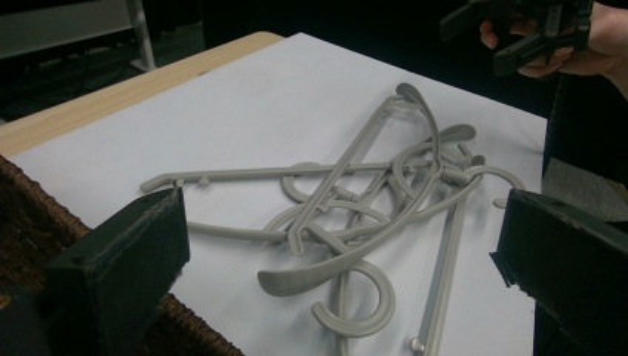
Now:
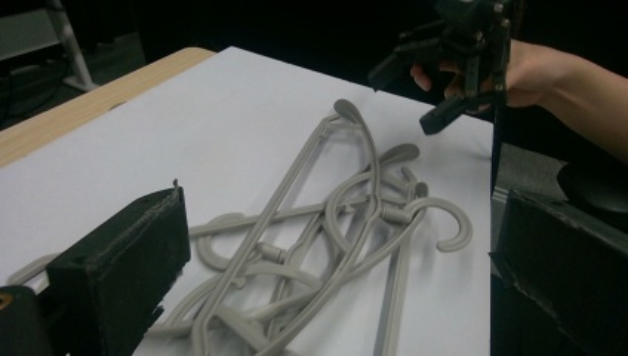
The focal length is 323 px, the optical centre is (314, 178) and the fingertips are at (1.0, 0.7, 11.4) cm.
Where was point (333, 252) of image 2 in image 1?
[397, 201]
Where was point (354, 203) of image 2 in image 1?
[417, 166]
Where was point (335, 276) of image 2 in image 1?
[402, 215]
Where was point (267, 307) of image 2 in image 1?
[344, 231]
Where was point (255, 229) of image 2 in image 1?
[332, 174]
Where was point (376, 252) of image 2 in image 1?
[437, 204]
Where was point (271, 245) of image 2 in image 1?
[345, 189]
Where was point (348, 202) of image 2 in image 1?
[412, 164]
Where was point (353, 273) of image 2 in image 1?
[416, 216]
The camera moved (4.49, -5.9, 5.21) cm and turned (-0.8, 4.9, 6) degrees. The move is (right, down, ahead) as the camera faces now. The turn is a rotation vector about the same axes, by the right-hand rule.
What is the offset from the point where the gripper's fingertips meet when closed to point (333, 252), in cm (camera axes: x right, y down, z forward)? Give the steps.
Match in image 1: (397, 201)
Lens distortion: small
Without the rotation = (397, 201) rotated by (0.8, -4.9, -6) degrees = (370, 189)
Parallax in y = 189 − 252 = -63 px
Pixels from centre = 189 − 178 = 11 px
Depth = (focal length × move down − pixels from centre × move ahead) ÷ parallax = (323 × (-5.9) − 11 × 5.21) ÷ (-63) = (-1905.7 − 57.31) ÷ (-63) = -1963.01 ÷ (-63) = 31.2 cm
Right of the camera = (x − centre x) × depth ÷ focal length = (333 − 314) × 31.2 ÷ 323 = 1.8 cm
Down from the camera = (y − centre y) × depth ÷ focal length = (252 − 178) × 31.2 ÷ 323 = 7.1 cm
Offset = (right, down, depth) − fingertips = (1.8, 7.1, 31.2) − (1.0, 0.7, 11.4) = (0.8, 6.4, 19.8) cm
Between the fingers? no
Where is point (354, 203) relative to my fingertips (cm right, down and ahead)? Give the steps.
Match in image 1: (417, 166)
Lens distortion: small
Without the rotation = (417, 166) rotated by (0.8, -4.9, -6) degrees = (385, 153)
Parallax in y = 153 − 203 = -50 px
Pixels from centre = 153 − 178 = -25 px
Depth = (focal length × move down − pixels from centre × move ahead) ÷ parallax = (323 × (-5.9) − (-25) × 5.21) ÷ (-50) = (-1905.7 − (-130.25)) ÷ (-50) = -1775.45 ÷ (-50) = 35.5 cm
Right of the camera = (x − centre x) × depth ÷ focal length = (354 − 314) × 35.5 ÷ 323 = 4.4 cm
Down from the camera = (y − centre y) × depth ÷ focal length = (203 − 178) × 35.5 ÷ 323 = 2.7 cm
Offset = (right, down, depth) − fingertips = (4.4, 2.7, 35.5) − (1.0, 0.7, 11.4) = (3.4, 2.0, 24.1) cm
Between the fingers? no
